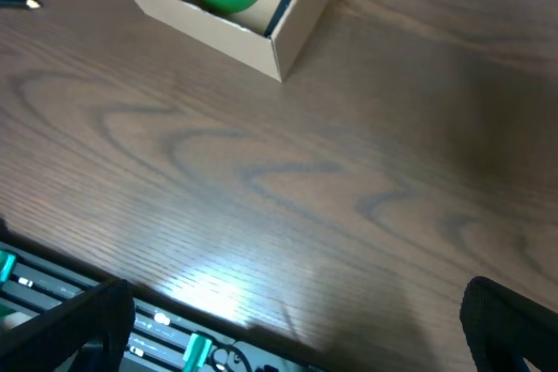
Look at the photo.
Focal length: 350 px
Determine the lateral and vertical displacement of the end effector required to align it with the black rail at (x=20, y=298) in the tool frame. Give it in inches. left 11.7 and down 7.9
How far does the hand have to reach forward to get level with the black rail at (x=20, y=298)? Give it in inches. 8.2
